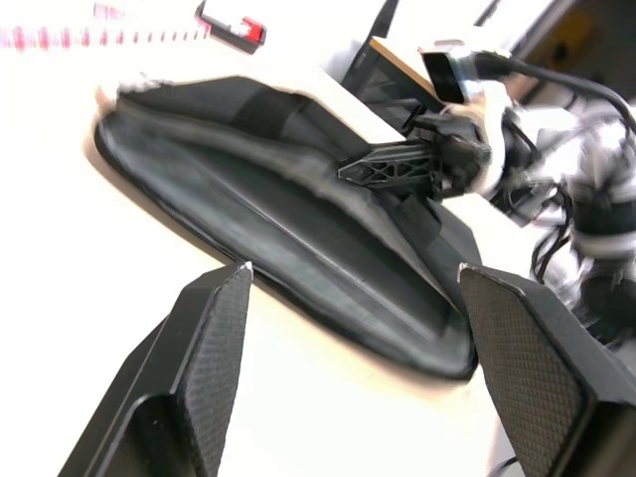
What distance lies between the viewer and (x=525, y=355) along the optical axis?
7.0cm

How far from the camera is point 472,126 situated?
0.286 metres

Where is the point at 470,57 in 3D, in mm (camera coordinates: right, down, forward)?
(112, -134, 291)

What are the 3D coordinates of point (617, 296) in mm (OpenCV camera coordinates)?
(288, 58, 375)

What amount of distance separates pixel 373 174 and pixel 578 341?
0.783 ft

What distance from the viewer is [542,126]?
30.8cm

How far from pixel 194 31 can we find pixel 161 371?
2.215 ft

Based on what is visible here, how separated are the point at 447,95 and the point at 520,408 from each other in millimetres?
284

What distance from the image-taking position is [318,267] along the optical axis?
0.307 m

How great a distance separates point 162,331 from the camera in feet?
0.225

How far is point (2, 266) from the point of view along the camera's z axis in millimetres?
212

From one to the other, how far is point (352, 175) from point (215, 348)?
0.770 feet

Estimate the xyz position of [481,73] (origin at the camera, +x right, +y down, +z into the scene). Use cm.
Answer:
(12.2, -12.4, 29.6)

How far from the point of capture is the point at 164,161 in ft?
1.009

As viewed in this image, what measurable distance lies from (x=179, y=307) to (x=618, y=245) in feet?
1.333

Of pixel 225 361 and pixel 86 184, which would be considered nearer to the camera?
pixel 225 361

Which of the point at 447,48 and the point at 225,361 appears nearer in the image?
the point at 225,361

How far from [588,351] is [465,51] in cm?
28.5

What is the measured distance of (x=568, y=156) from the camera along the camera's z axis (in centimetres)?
32.0

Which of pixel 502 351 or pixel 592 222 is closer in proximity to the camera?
pixel 502 351

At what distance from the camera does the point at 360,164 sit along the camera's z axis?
0.287 m
